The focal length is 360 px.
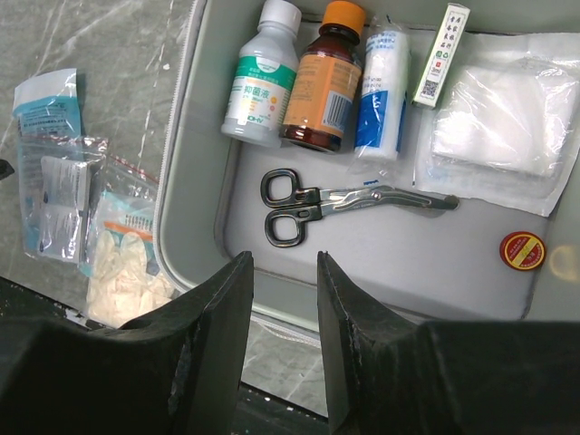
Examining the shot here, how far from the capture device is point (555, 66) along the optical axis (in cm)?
21.5

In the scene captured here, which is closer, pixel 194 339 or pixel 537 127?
pixel 194 339

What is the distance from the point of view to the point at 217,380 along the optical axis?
0.088m

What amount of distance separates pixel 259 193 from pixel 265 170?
0.062 feet

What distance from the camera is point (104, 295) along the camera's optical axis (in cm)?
33.9

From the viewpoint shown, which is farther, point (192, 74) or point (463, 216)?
point (463, 216)

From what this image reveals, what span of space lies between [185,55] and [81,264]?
0.251 meters

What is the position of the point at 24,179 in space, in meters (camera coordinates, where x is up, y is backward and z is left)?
(0.039, -0.379, 0.293)

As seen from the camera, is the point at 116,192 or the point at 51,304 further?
the point at 51,304

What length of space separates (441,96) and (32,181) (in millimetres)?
404

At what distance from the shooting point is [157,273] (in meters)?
0.326

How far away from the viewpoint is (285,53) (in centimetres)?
24.8

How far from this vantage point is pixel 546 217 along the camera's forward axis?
0.230 metres

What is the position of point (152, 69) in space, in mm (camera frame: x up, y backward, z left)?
(137, -330, 135)

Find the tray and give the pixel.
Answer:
(408, 263)

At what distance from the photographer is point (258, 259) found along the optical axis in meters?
0.292

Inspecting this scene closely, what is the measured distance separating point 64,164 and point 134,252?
12.3 cm

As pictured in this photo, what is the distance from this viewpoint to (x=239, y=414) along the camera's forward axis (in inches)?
12.10
